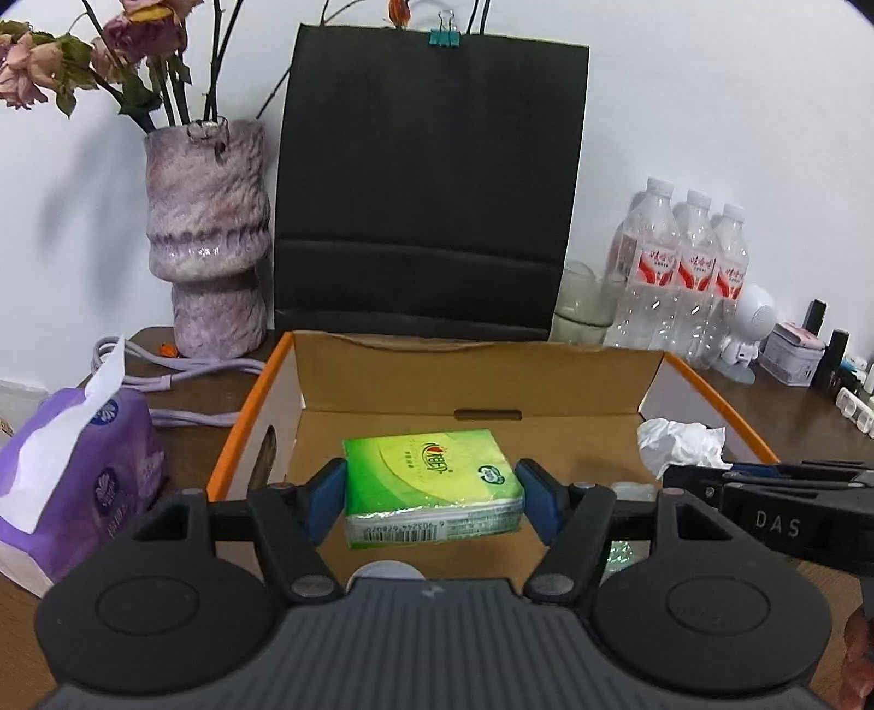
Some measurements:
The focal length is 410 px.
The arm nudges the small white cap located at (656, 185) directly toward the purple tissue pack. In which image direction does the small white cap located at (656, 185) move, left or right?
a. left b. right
a. left
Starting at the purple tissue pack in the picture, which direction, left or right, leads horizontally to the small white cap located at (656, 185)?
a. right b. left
a. right
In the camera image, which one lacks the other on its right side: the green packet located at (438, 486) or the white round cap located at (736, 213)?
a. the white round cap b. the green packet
a. the white round cap
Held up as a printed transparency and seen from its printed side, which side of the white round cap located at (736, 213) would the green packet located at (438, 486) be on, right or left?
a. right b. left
b. left
